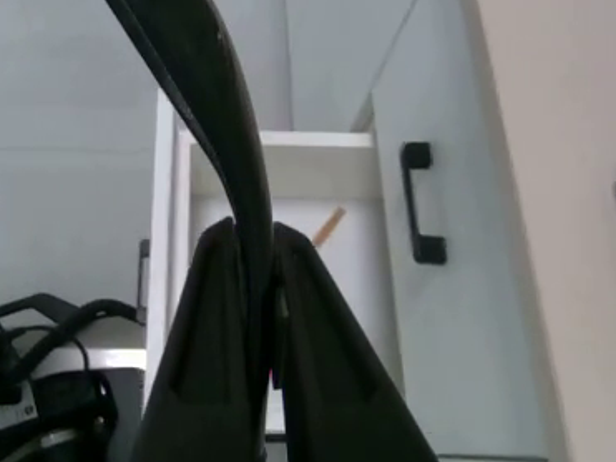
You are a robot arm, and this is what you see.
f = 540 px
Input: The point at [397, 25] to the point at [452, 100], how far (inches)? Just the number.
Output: 5.9
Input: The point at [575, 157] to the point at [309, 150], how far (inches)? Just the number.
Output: 13.4
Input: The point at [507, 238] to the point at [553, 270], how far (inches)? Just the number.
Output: 1.1
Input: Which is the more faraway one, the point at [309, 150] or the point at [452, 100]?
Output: point at [309, 150]
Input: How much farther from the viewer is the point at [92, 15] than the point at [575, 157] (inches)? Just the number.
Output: 34.5
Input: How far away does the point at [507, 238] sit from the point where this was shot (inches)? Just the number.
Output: 11.9
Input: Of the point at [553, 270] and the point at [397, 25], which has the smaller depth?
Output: point at [553, 270]
